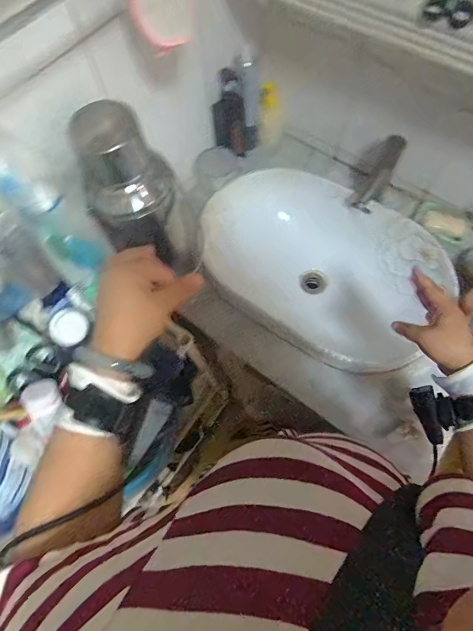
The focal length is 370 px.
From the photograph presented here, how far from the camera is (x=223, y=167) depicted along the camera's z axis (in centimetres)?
93.1

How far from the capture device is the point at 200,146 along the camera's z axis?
2.963ft

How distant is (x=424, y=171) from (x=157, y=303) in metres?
0.94

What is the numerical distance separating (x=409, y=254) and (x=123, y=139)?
67.2 cm

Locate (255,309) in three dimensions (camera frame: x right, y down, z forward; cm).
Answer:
(4.1, -1.3, 79.2)

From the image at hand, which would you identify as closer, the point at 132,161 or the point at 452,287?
the point at 132,161

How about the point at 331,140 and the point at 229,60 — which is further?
the point at 331,140

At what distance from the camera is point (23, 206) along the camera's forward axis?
469 mm

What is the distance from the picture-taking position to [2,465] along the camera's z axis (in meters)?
0.55

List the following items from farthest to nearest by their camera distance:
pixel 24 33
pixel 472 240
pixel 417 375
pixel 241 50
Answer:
pixel 472 240 > pixel 241 50 > pixel 417 375 > pixel 24 33

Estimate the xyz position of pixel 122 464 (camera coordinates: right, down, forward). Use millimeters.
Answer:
(-107, 140, 354)

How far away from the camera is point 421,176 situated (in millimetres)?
1045

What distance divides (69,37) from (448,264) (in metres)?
0.82

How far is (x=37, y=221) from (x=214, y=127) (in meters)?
0.58

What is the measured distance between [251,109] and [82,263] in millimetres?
647

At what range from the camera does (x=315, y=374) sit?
766mm

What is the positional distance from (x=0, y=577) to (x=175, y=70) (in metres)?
0.79

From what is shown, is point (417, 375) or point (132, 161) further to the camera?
point (417, 375)

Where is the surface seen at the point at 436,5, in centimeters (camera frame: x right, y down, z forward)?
(27.7, -43.0, 52.0)

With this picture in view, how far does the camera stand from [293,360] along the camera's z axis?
0.78 metres

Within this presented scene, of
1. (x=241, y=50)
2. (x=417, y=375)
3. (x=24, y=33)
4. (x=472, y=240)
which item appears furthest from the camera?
(x=472, y=240)

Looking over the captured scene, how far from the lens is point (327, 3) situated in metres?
0.61

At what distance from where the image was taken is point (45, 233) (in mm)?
492
